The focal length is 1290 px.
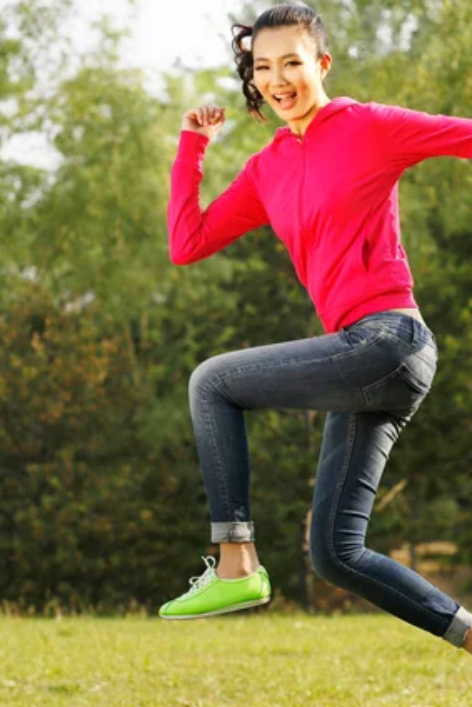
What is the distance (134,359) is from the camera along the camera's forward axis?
23.9 meters

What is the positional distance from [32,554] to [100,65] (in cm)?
941

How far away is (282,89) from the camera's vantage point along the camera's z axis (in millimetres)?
4517

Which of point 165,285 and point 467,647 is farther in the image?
point 165,285

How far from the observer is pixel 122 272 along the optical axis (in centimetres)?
2475

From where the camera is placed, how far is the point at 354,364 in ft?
13.8

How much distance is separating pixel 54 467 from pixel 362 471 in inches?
738

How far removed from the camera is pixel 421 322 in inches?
171

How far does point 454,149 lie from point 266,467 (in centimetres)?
1743

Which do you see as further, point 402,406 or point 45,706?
point 45,706

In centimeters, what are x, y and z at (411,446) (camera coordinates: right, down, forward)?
(293, 155, 2155)

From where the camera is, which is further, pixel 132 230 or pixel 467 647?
pixel 132 230

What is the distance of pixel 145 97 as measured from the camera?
25352 mm

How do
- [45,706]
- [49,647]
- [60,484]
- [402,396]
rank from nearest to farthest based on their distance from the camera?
[402,396] → [45,706] → [49,647] → [60,484]

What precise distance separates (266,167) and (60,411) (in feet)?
59.8

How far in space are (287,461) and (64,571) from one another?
180 inches

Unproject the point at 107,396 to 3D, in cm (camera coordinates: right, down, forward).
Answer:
(-233, 77, 2351)

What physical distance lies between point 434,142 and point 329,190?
40 cm

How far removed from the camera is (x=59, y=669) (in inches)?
433

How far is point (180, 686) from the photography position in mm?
10210

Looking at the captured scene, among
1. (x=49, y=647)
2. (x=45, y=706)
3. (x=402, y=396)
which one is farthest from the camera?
(x=49, y=647)

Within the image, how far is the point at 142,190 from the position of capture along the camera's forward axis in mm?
24816

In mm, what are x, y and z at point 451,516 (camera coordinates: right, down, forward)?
(3769, 2849, 22589)
